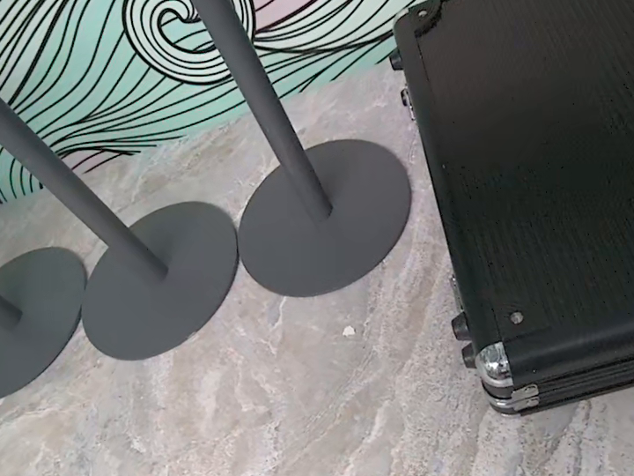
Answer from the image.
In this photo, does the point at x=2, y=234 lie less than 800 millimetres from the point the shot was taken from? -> yes
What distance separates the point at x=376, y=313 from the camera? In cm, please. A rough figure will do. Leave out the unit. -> 40
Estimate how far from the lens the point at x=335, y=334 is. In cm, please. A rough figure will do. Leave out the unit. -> 40
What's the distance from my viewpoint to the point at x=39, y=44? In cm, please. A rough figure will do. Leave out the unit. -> 57
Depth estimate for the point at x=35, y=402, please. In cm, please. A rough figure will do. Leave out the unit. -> 46
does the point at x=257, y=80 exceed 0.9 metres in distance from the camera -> no
